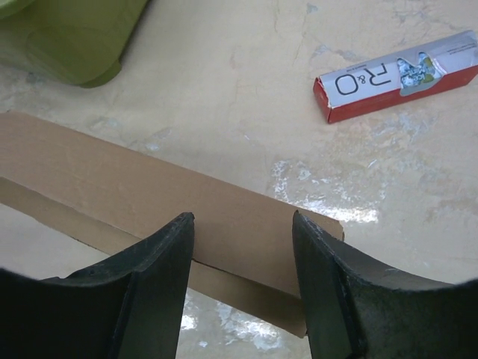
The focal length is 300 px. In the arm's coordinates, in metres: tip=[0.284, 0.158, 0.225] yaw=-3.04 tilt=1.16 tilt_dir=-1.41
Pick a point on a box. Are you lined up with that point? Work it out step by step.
Box: pixel (442, 65)
Going straight down, the gripper lands at: (246, 223)
Gap right in the picture ≈ 0.207 m
Gap up in the picture ≈ 0.198 m
Picture right, in the arm's axes = (cos(yaw), sin(yaw)) = (cos(-3.04), sin(-3.04)) = (-0.995, -0.101)
Picture up, in the arm's axes = (-sin(yaw), cos(yaw)) = (0.101, -0.995)
Move = gap right × picture right + gap up × picture up = 0.207 × (-0.995, -0.101) + 0.198 × (0.101, -0.995) = (-0.186, -0.218) m
New position = tip + move = (0.284, 0.158) + (-0.186, -0.218) = (0.098, -0.060) m
Length of the move = √((-0.186)² + (-0.218)²) = 0.287 m
Lined up (within 0.02 m)? 0.287 ≥ 0.02, so no
